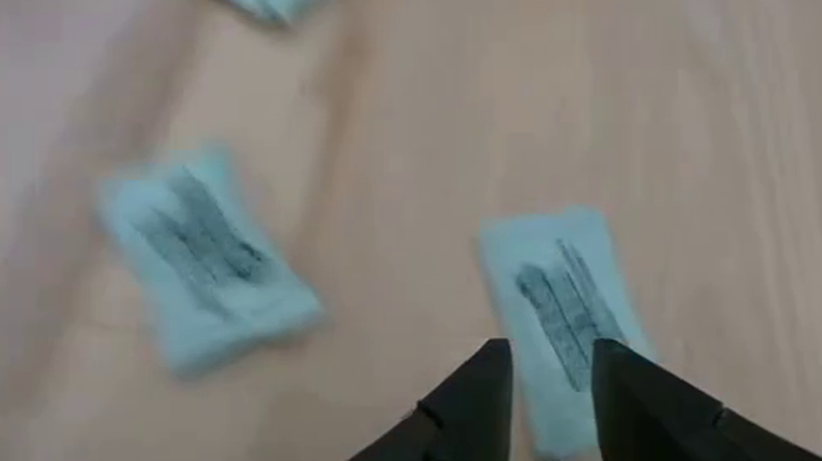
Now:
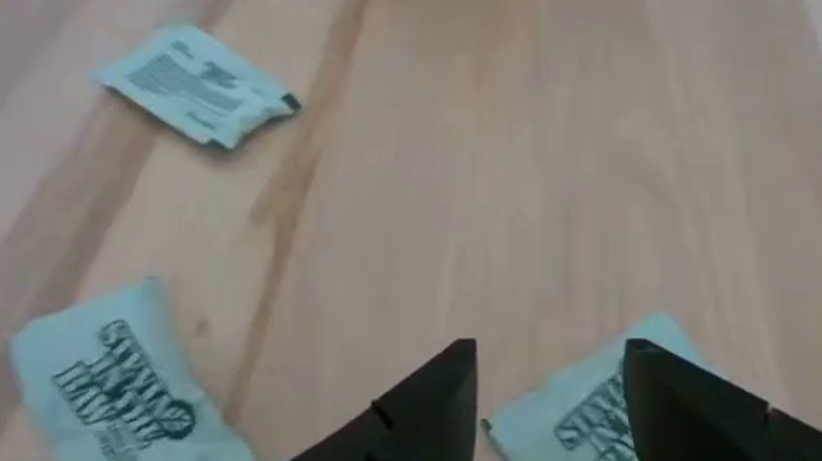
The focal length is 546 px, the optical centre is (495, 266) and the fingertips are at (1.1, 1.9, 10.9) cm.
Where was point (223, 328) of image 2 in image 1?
[284, 191]
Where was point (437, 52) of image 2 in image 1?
out of view
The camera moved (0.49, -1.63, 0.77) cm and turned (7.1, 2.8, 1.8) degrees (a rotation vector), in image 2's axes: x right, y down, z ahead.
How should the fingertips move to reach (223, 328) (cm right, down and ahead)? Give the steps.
In image 1: (284, 191)
Lens distortion: small
With the camera's turn undone = (284, 191) rotated by (-7.1, -2.8, -1.8) degrees = (253, 265)
Shift in y = 265 - 328 = -63 px
Pixels from centre = 265 - 266 = -1 px
Depth = (focal length · move down - pixels from centre · move ahead) / shift = (546 · (-1.63) - (-1) · 0.77) / (-63) = (-889.98 - (-0.77)) / (-63) = -889.21 / (-63) = 14.1 cm
Right of the camera = (x - centre x) · depth / focal length = (223 - 495) · 14.1 / 546 = -7.0 cm
Down from the camera = (y - centre y) · depth / focal length = (328 - 266) · 14.1 / 546 = 1.6 cm
Offset = (right, down, depth) - fingertips = (-7.0, 1.6, 14.1) - (1.1, 1.9, 10.9) = (-8.1, -0.3, 3.2) cm
Would the fingertips close on that exact spot? no
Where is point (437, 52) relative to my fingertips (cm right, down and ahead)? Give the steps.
In image 1: out of view, so can't triangulate
Estimated depth ≈ 19.6 cm
Right of the camera = (x - centre x) · depth / focal length = (437 - 495) · 19.6 / 546 = -2.1 cm
Down from the camera = (y - centre y) · depth / focal length = (52 - 266) · 19.6 / 546 = -7.7 cm
Offset = (right, down, depth) - fingertips = (-2.1, -7.7, 19.6) - (1.1, 1.9, 10.9) = (-3.2, -9.6, 8.7) cm
Would the fingertips close on that exact spot? no
